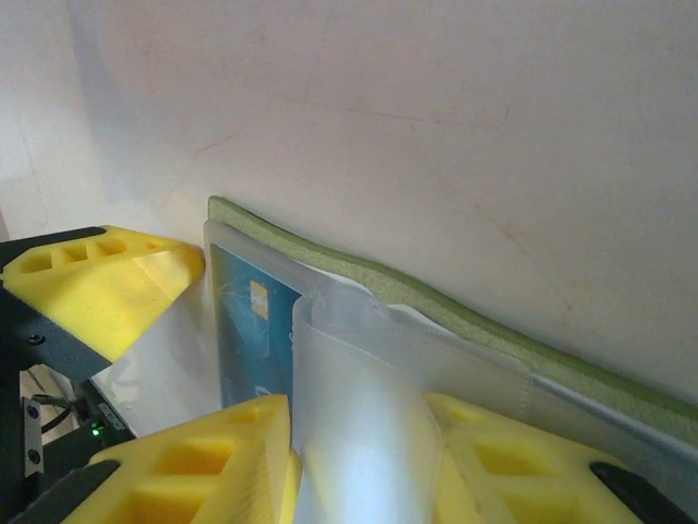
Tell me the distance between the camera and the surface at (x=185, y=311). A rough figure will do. It's 8 inches away.
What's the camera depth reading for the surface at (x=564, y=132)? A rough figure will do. Roughly 3 inches from the viewpoint.
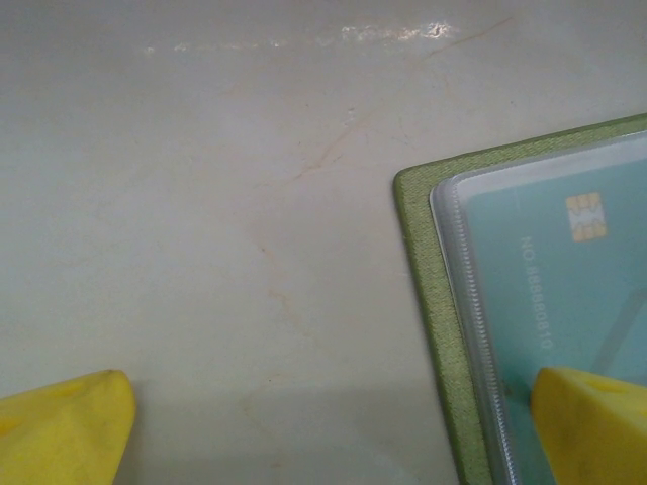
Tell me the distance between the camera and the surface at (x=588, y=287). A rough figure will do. It's 4 inches away.
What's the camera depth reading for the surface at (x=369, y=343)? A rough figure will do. Roughly 4 inches from the viewpoint.
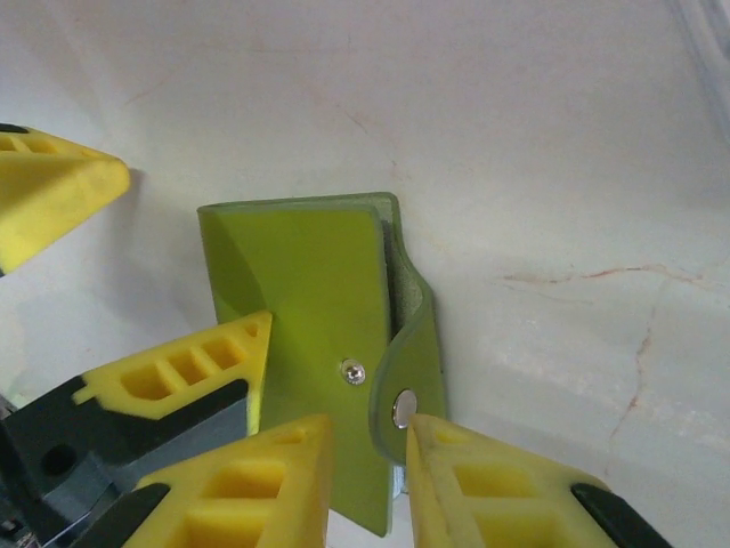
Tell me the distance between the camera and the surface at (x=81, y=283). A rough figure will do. It's 10 inches away.
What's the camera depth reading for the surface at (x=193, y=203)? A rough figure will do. Roughly 7 inches from the viewpoint.
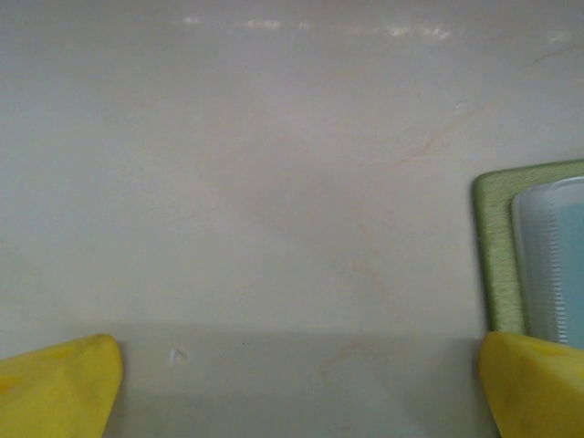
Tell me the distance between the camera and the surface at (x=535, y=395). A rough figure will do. It's 3 inches away.
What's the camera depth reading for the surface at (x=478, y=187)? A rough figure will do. Roughly 4 inches from the viewpoint.
